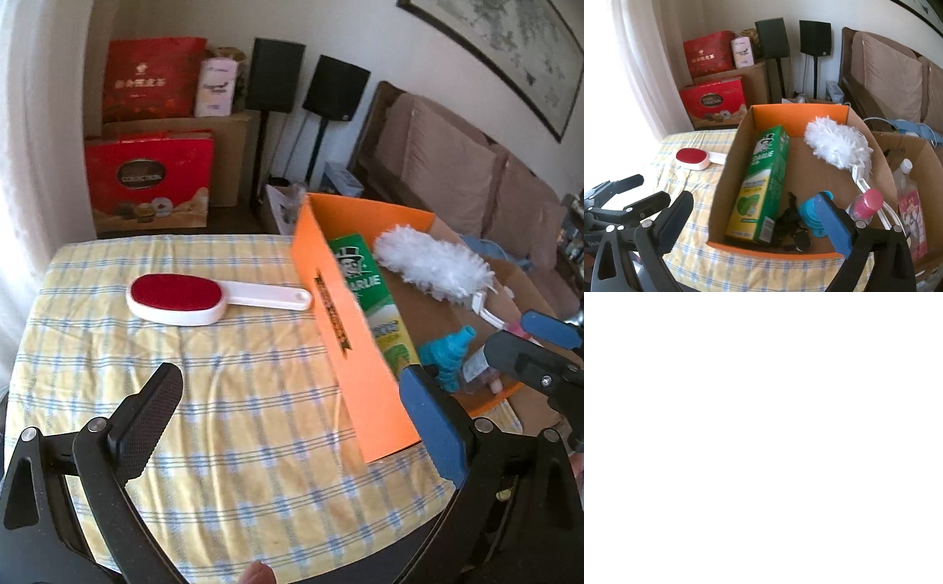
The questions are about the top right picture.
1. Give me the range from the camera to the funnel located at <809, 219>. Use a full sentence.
Measured from the camera, the funnel located at <809, 219> is 21.0 cm away.
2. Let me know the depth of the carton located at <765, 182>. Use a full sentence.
The carton located at <765, 182> is at a depth of 22.6 cm.
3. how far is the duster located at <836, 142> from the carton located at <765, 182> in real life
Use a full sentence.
The estimated distance from the duster located at <836, 142> to the carton located at <765, 182> is 12.7 cm.
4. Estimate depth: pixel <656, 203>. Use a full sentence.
The camera sees pixel <656, 203> at a depth of 11.3 cm.
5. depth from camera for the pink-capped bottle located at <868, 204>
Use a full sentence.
Looking through the camera, the pink-capped bottle located at <868, 204> is about 12.1 cm away.
